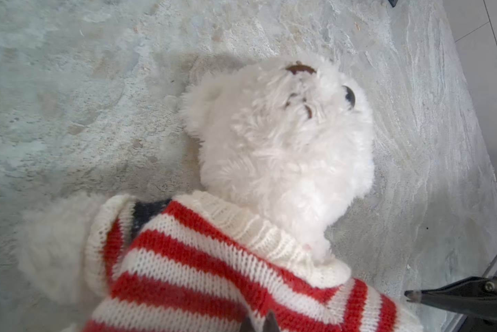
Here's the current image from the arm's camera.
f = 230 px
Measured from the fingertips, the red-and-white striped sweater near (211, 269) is 28 mm away.
